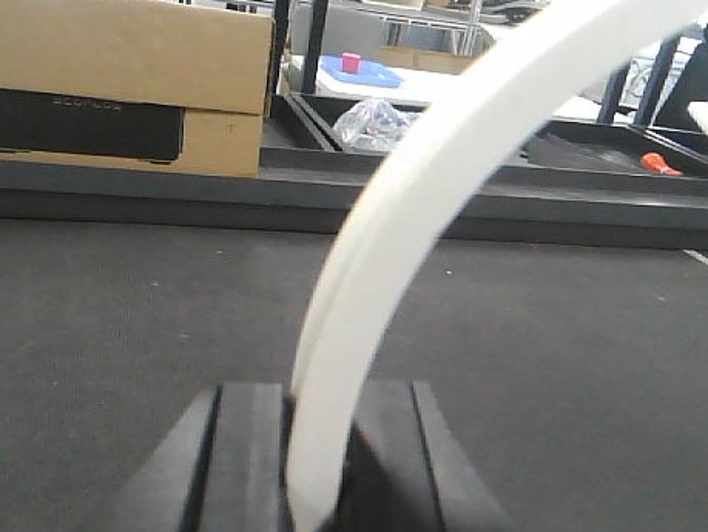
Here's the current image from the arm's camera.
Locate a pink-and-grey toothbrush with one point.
Not in view
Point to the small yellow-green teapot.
No small yellow-green teapot in this image
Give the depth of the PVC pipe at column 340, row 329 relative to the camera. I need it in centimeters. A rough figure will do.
About 10 cm
